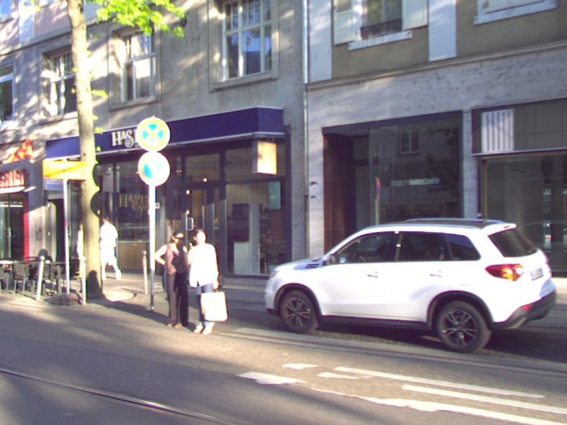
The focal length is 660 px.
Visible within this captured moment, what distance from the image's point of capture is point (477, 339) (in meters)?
8.91

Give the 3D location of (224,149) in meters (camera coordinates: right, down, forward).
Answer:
(-1.56, -1.59, 17.22)

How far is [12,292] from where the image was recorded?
16.5 metres

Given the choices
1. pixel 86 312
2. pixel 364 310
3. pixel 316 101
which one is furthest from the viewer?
pixel 316 101

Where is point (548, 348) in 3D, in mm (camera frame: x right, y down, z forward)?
(3254, 1632, 8443)

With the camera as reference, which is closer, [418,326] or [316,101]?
[418,326]

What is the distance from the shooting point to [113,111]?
63.6 ft

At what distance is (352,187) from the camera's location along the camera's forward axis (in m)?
16.1

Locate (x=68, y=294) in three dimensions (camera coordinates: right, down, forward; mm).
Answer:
(-4956, 1845, 14706)

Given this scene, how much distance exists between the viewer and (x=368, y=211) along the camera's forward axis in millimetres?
16847

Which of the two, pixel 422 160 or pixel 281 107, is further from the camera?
pixel 422 160

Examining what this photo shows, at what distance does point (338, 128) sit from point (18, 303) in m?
7.99

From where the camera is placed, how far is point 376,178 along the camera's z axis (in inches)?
667

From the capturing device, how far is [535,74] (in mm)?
12428

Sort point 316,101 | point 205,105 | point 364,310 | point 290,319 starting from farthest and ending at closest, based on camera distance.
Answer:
point 205,105
point 316,101
point 290,319
point 364,310

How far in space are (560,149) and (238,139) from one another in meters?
6.89

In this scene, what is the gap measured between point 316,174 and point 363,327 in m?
5.75

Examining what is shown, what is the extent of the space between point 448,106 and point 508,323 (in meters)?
6.11

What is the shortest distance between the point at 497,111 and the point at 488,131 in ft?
1.28

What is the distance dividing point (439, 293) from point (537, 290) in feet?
3.75

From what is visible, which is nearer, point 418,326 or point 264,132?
point 418,326

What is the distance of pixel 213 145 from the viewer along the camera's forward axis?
17.2m

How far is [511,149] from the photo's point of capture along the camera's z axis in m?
12.5
